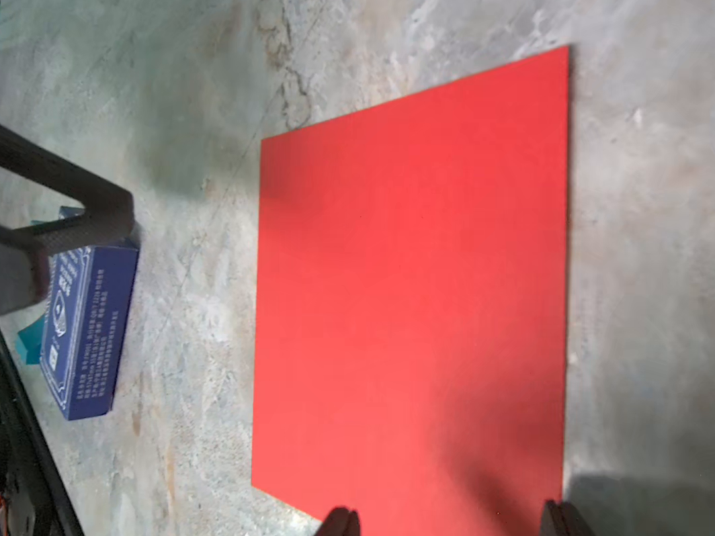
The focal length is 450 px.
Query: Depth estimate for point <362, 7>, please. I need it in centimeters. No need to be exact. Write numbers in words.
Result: fourteen centimetres
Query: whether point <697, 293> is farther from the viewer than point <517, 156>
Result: no
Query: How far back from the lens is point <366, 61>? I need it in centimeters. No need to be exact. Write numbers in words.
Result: fourteen centimetres
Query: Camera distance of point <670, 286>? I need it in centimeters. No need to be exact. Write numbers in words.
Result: eight centimetres
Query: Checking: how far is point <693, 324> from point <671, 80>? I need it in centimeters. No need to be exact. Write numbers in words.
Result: four centimetres
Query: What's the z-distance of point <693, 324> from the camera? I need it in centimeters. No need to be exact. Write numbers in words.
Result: seven centimetres
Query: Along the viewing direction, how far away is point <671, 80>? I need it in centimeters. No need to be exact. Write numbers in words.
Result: eight centimetres
